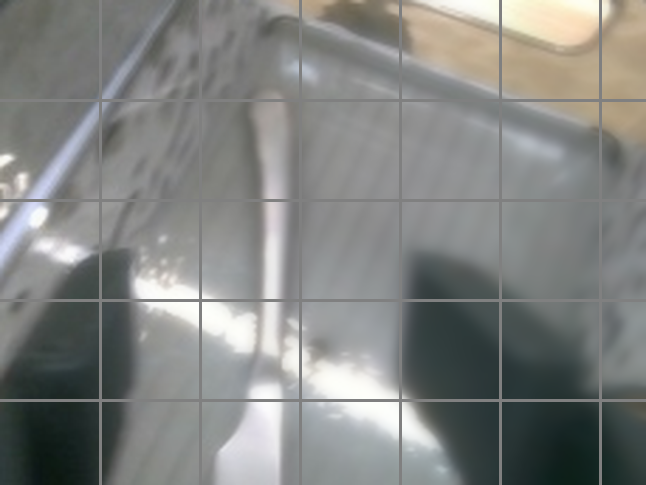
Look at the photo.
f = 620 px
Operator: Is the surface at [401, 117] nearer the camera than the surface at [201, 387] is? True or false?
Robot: False.
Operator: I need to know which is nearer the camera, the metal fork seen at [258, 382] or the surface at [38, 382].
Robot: surface at [38, 382]
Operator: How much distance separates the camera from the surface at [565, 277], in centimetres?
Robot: 23.9
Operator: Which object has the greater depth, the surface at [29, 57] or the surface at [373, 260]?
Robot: surface at [373, 260]
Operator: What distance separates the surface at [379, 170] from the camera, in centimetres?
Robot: 24.5
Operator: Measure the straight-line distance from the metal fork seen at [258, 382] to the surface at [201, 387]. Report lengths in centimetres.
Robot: 2.0
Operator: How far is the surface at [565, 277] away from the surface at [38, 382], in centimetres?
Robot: 21.0
